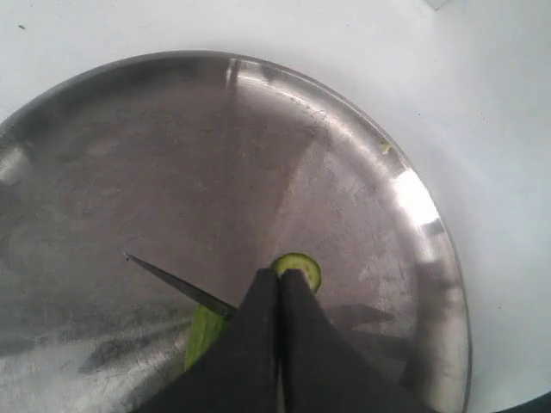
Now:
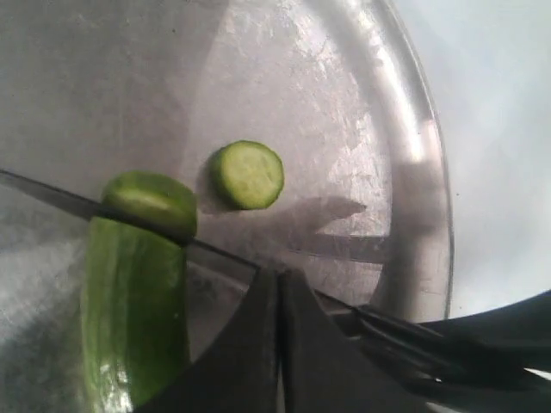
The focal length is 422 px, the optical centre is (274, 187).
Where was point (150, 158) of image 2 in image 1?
[232, 264]
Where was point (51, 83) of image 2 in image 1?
[181, 222]
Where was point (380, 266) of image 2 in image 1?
[405, 351]
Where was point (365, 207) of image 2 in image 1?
[390, 303]
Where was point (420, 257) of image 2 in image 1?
[441, 347]
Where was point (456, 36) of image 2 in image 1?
[479, 165]
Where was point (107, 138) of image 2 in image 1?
[208, 252]
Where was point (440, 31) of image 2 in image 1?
[462, 162]
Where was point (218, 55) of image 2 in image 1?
[278, 198]
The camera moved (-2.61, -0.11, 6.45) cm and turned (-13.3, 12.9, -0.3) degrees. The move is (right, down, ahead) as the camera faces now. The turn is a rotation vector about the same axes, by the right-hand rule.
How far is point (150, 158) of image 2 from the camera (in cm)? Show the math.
Match in image 1: (232, 264)
Lens distortion: small
Corrected for the turn = (232, 264) rotated by (13.3, -12.9, 0.3) degrees = (133, 166)
Shift in x = 133 - 150 = -17 px
Pixels from centre = 133 - 274 = -141 px
Depth = (focal length × move right - pixels from centre × move ahead) / shift = (422 × (-2.61) - (-141) × 6.45) / (-17) = (-1101.42 - (-909.45)) / (-17) = -191.97 / (-17) = 11.3 cm
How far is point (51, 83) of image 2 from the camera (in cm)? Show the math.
Match in image 1: (181, 222)
Lens distortion: small
Corrected for the turn = (181, 222) rotated by (13.3, -12.9, 0.3) degrees = (73, 121)
Shift in y = 121 - 83 = 38 px
Pixels from centre = 121 - 187 = -66 px
Depth = (focal length × move down - pixels from centre × move ahead) / shift = (422 × (-0.11) - (-66) × 6.45) / 38 = (-46.42 - (-425.7)) / 38 = 379.28 / 38 = 10.0 cm
